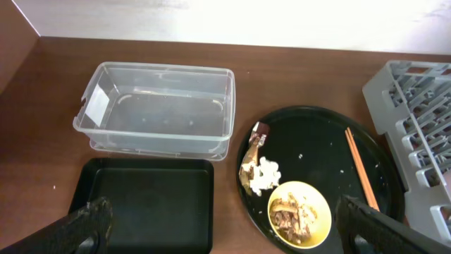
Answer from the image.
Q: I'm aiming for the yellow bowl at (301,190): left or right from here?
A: Hmm, right.
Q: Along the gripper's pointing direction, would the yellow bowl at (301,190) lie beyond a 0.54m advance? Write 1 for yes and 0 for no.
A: 0
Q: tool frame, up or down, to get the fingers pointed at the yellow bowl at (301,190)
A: Go down.
